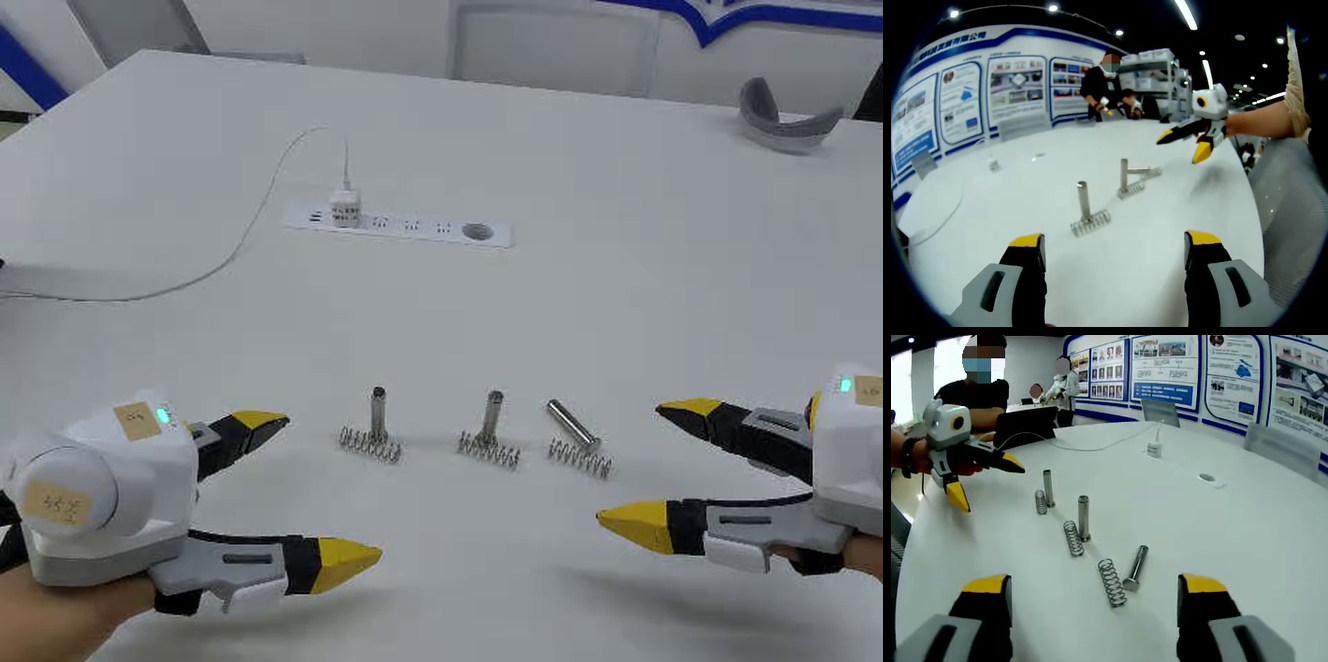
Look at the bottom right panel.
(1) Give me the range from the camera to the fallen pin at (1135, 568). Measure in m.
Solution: Around 0.189 metres.
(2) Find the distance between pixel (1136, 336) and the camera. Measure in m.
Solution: Close to 2.170 metres.
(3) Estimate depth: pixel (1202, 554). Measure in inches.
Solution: The camera is 8.6 inches from pixel (1202, 554).
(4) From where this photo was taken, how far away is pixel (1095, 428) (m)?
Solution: Around 0.867 metres.
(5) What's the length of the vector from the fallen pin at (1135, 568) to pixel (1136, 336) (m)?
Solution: Best guess: 3.180 metres.
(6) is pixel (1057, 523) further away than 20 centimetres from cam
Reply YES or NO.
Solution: YES
